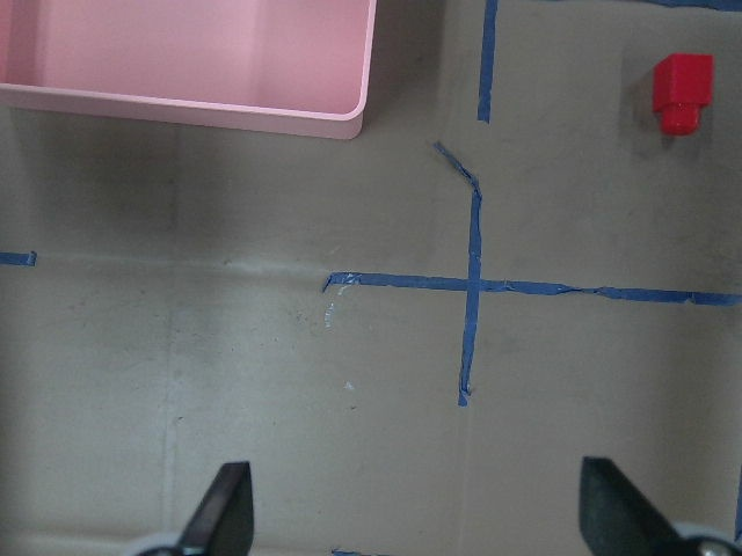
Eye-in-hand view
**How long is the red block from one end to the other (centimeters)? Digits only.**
6.1

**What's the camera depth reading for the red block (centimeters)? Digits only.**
40.4

